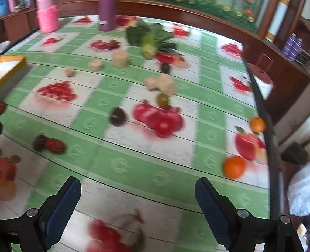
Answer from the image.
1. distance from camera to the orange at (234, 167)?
211 mm
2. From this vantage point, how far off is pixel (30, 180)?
168 mm
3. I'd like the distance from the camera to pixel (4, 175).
159 mm
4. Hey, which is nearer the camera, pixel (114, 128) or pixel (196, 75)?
Pixel (114, 128)
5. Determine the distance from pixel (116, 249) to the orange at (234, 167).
187 mm
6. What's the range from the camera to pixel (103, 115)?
257 mm
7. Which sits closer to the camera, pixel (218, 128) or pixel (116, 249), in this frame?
Pixel (116, 249)
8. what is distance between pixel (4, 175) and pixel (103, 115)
188 mm
